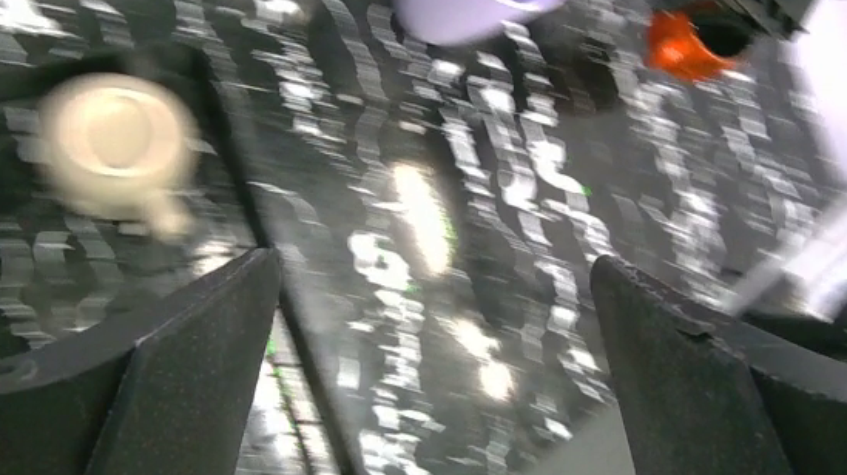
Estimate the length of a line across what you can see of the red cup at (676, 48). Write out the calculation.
True size ≈ 6.3 cm
Opposite edges: (650, 23), (708, 79)
Size in the image = √((708 - 650)² + (79 - 23)²) = 81 px
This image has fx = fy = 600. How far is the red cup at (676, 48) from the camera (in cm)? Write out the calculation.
Depth = focal length × true size / size in the image = 600 × 6.3 / 81 = 46.7 cm
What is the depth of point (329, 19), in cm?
40.4
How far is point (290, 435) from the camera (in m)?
0.357
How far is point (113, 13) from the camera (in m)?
0.339
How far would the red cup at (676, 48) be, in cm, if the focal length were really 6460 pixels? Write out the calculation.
Depth = focal length × true size / size in the image = 6460 × 6.3 / 81 = 502.4 cm
